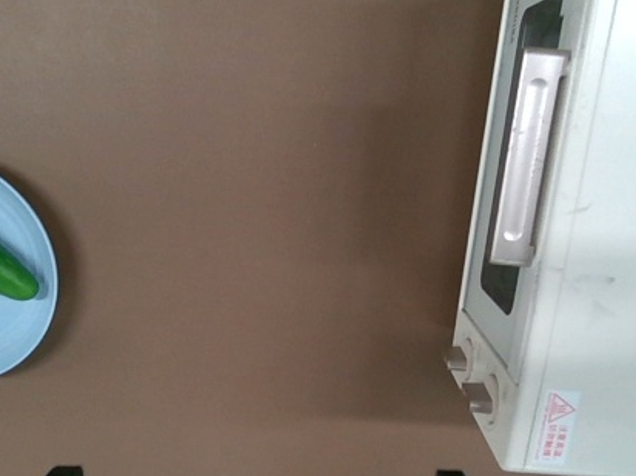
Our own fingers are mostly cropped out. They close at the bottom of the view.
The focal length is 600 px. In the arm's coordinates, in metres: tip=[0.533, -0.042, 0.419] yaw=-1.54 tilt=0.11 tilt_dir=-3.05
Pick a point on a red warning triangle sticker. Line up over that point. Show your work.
Red warning triangle sticker: pixel (559, 407)
Where the gripper would land: (297, 217)
Offset right in the image ≈ 0.174 m
Offset up in the image ≈ -0.097 m
Image right, in the arm's axes = (cos(yaw), sin(yaw)) = (cos(-1.54), sin(-1.54)) = (0.031, -1.000)
Image up, in the arm's axes = (-sin(yaw), cos(yaw)) = (1.000, 0.031)
Move = offset right × image right + offset up × image up = 0.174 × (0.031, -1.000) + (-0.097) × (1.000, 0.031) = (-0.092, -0.177) m
Goal = tip + move = (0.533, -0.042) + (-0.092, -0.177) = (0.441, -0.219) m
Length of the move = √((-0.092)² + (-0.177)²) = 0.199 m
Lined up before moving (within 0.02 m)? 0.199 ≥ 0.02, so no
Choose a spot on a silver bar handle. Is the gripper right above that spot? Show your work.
Silver bar handle: pixel (542, 65)
Where the gripper would land: (297, 217)
Offset right in the image ≈ 0.152 m
Offset up in the image ≈ 0.118 m
Image right, in the arm's axes = (cos(yaw), sin(yaw)) = (cos(-1.54), sin(-1.54)) = (0.031, -1.000)
Image up, in the arm's axes = (-sin(yaw), cos(yaw)) = (1.000, 0.031)
Move = offset right × image right + offset up × image up = 0.152 × (0.031, -1.000) + 0.118 × (1.000, 0.031) = (0.123, -0.148) m
Goal = tip + move = (0.533, -0.042) + (0.123, -0.148) = (0.656, -0.190) m
Length of the move = √(0.123² + (-0.148)²) = 0.192 m
Lined up (within 0.02 m)? 0.192 ≥ 0.02, so no
